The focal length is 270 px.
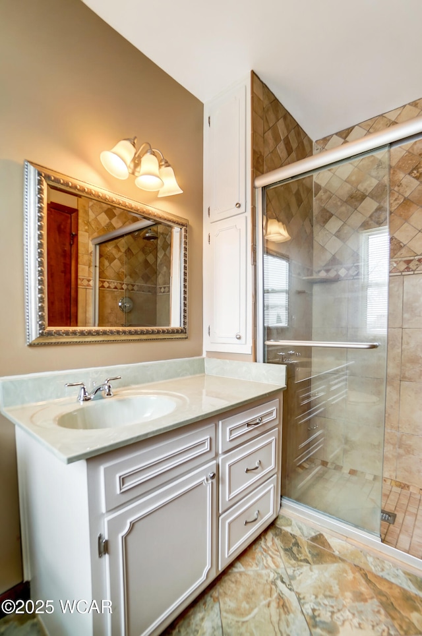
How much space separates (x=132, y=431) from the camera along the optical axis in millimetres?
833

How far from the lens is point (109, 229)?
1360 millimetres

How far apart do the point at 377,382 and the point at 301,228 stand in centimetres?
109

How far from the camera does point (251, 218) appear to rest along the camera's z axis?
5.45 feet

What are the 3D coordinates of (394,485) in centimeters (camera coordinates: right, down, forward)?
(133, 121, 198)

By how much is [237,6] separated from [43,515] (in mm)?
2336

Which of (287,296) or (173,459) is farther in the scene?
(287,296)

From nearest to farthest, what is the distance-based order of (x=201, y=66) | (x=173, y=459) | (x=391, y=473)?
(x=173, y=459) → (x=201, y=66) → (x=391, y=473)

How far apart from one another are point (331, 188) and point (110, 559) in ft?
6.67

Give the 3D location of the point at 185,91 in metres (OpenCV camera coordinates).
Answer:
(-0.16, -1.47, 1.77)

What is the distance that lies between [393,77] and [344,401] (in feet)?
6.77

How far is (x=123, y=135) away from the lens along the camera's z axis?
144 centimetres

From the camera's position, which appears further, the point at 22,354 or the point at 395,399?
the point at 395,399

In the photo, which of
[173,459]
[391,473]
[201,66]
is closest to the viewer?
[173,459]

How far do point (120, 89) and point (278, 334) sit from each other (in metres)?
1.60

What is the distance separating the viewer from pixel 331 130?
2.26m

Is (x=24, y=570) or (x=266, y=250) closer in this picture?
(x=24, y=570)

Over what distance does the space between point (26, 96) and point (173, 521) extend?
1.72 metres

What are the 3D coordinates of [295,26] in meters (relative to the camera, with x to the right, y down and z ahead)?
(0.44, -1.51, 1.42)

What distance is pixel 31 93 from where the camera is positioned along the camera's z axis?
112 cm

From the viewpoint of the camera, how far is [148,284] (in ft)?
5.03

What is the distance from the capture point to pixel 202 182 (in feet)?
6.17

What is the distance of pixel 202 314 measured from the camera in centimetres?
187
